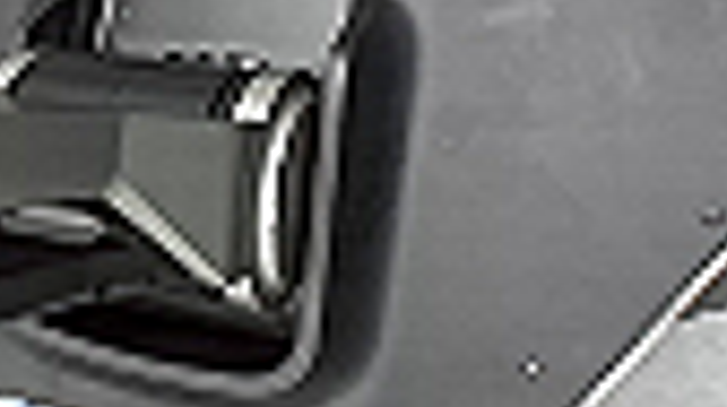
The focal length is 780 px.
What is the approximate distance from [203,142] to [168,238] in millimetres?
41

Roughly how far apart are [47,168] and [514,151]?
23.8 cm

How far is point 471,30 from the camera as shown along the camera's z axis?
15.97 inches

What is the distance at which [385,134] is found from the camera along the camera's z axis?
410 millimetres

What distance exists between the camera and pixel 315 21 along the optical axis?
463mm

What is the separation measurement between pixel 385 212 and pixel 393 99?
0.06m

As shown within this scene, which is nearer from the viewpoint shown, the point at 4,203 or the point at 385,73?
the point at 4,203

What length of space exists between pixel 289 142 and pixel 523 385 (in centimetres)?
16.1

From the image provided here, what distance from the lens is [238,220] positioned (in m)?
0.34

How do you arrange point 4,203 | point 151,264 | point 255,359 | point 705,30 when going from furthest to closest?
point 255,359 → point 705,30 → point 151,264 → point 4,203

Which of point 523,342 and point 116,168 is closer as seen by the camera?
point 116,168

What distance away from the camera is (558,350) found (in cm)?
39.4

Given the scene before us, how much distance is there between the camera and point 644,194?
0.39m

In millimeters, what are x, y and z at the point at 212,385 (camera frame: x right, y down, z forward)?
(-79, 93, 408)

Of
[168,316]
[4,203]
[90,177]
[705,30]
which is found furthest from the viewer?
[168,316]

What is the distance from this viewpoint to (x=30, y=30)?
1.574 feet

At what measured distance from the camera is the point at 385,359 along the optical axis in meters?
0.41

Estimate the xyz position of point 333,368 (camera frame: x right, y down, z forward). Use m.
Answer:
(-0.017, 0.084, 0.415)

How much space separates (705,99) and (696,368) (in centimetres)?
36.6

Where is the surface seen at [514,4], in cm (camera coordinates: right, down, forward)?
(7.6, -10.2, 40.3)

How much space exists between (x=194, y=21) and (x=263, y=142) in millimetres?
185

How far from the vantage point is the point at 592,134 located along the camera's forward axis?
395 millimetres

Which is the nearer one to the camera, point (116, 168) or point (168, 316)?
point (116, 168)
